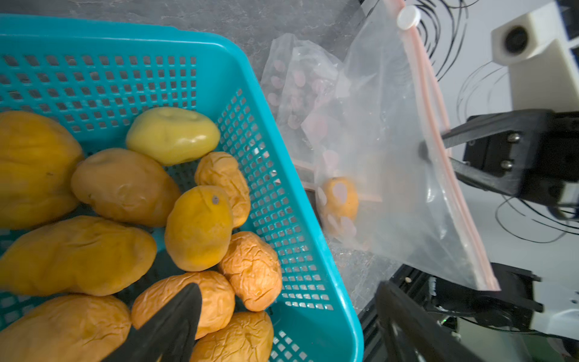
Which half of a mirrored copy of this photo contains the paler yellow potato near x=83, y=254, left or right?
right

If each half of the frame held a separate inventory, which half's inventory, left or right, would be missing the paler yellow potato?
right

